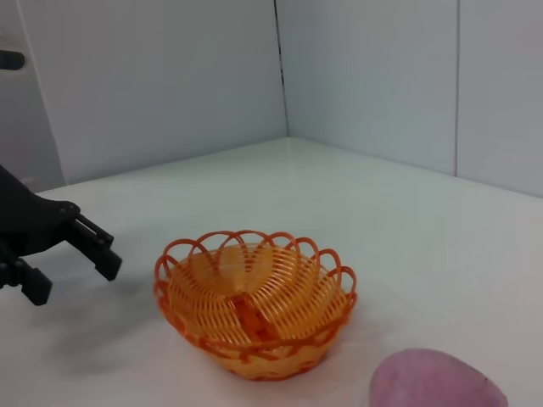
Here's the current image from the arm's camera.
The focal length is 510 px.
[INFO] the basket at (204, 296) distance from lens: 0.377 m.
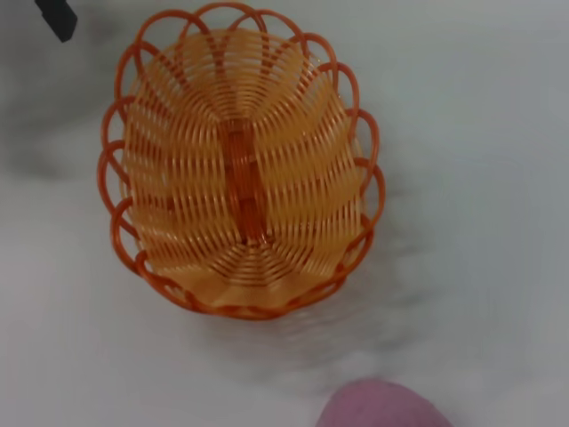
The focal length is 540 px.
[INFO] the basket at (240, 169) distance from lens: 0.275 m.
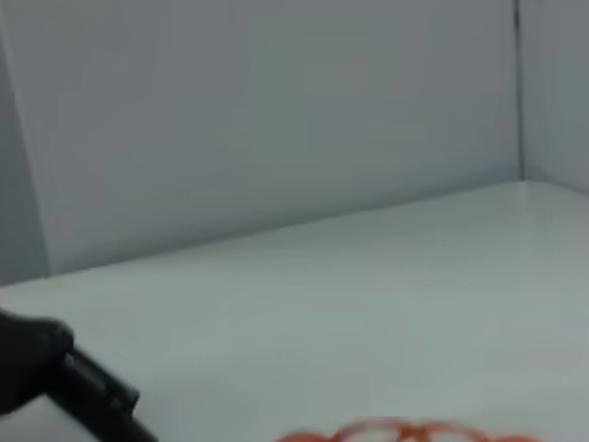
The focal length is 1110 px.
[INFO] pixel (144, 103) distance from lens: 0.801 m.
